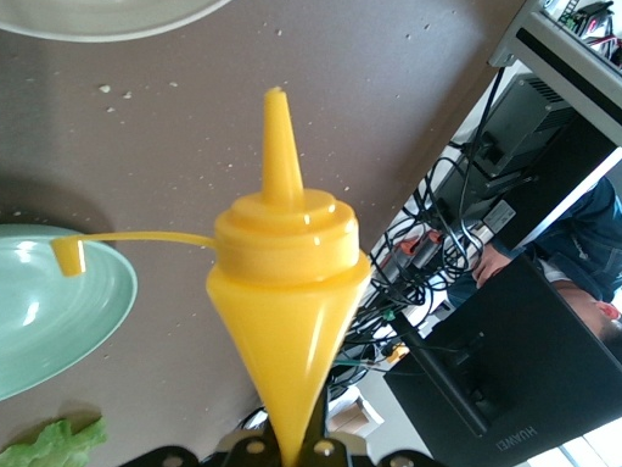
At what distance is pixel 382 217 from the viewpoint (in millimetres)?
640

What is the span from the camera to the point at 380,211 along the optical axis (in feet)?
2.03

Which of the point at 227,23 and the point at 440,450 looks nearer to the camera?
the point at 227,23

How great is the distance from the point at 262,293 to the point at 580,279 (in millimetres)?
1386

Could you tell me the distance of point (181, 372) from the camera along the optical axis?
0.65 metres

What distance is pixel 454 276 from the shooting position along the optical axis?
875 mm

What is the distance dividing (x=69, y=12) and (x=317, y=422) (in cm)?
19.1

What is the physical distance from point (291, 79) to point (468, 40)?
19.3cm

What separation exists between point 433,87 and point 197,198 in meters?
0.25

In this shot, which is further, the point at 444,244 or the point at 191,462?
the point at 444,244

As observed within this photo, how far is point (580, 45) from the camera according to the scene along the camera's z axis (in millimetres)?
417

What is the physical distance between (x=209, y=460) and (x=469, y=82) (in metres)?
0.47

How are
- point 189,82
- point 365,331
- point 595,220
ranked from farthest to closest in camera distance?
point 595,220
point 365,331
point 189,82

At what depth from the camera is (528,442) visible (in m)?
0.89

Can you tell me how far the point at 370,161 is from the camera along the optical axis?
49.3 centimetres

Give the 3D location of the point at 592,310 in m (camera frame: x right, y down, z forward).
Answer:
(0.746, 0.203, 1.202)

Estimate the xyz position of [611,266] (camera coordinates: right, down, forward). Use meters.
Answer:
(0.807, 0.088, 1.215)

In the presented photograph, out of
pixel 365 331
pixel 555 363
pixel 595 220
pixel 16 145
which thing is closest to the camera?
pixel 16 145

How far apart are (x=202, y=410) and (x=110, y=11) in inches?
30.25

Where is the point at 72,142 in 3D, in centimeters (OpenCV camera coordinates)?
(-13.4, -5.1, 27.1)

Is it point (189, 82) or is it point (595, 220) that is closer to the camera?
point (189, 82)

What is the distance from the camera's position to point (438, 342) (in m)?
1.02

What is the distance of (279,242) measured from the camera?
12.3cm
